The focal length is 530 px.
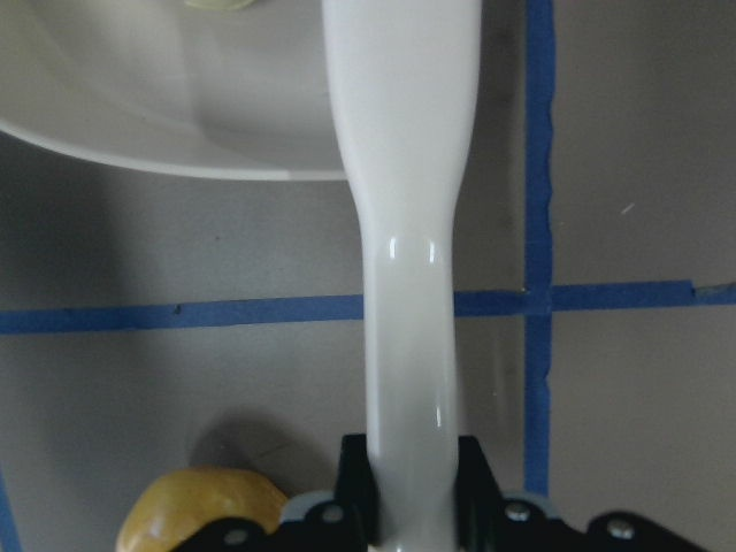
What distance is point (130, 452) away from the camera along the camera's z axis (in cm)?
23.0

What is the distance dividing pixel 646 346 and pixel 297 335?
133mm

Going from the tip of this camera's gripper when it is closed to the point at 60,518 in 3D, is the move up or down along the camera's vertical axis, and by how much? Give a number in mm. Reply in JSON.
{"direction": "down", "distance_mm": 53}

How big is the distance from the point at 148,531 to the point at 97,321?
3.35 inches

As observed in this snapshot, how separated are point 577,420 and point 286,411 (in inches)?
4.58

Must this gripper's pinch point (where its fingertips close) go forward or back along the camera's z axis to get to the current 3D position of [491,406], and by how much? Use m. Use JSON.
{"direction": "forward", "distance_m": 0.050}

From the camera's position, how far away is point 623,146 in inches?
7.17

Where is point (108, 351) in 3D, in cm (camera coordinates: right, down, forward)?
(-11.0, 3.2, 21.9)

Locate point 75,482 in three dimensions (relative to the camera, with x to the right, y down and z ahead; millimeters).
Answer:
(-134, 94, 237)

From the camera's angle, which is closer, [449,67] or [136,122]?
[449,67]

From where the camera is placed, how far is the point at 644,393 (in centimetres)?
20.3

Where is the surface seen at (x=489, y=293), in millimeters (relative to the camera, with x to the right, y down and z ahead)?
(43, 8, 199)

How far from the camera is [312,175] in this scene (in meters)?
0.180

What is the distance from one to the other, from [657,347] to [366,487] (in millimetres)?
130

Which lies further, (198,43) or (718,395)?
(718,395)

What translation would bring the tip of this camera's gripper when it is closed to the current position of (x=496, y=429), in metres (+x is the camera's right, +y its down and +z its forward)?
(0.038, 0.003, 0.053)

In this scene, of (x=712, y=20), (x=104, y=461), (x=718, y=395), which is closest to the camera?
(x=712, y=20)

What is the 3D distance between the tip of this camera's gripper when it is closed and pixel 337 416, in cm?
6.3

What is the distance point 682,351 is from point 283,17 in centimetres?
18.4

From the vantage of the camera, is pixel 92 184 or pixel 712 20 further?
pixel 92 184

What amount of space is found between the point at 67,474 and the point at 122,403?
4.8 centimetres

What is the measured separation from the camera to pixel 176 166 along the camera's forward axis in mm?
177

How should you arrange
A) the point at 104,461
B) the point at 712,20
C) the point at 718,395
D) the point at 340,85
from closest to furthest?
1. the point at 340,85
2. the point at 712,20
3. the point at 718,395
4. the point at 104,461

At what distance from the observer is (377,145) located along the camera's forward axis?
12.7 cm

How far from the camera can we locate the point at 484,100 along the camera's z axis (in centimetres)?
18.3

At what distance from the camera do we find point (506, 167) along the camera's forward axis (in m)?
0.187

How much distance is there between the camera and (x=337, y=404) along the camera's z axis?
216 mm
